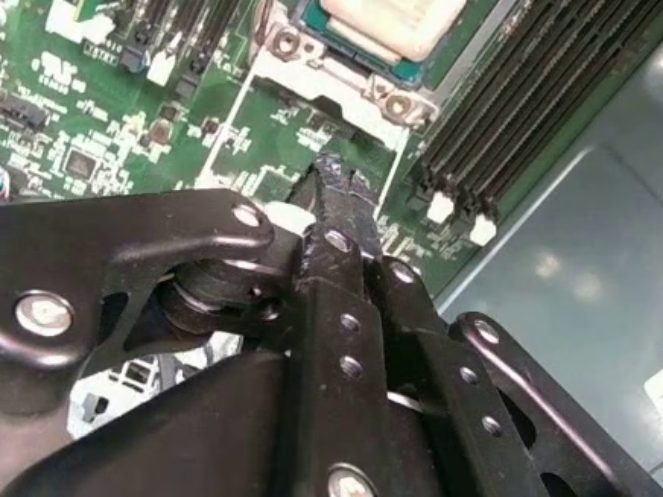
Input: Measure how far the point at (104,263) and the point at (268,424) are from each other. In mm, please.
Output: 31
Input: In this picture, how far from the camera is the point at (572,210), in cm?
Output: 22.3
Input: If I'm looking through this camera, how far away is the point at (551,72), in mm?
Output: 219
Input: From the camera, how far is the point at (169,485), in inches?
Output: 2.4
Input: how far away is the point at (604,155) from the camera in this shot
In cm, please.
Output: 22.0
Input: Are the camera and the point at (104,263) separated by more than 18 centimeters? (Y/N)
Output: N.
